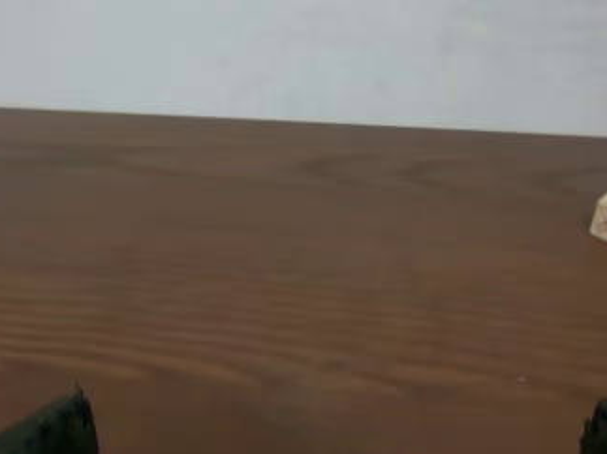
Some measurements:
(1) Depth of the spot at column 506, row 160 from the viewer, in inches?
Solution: 21.2 inches.
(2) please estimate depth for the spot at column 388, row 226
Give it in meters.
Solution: 0.448 meters.
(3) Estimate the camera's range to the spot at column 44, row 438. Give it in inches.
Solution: 3.2 inches.
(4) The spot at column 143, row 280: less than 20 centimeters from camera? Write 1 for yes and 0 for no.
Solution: 0
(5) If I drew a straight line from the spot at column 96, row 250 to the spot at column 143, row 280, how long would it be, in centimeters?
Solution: 5.1 centimeters.
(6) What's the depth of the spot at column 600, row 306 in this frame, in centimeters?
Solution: 36.6 centimeters.
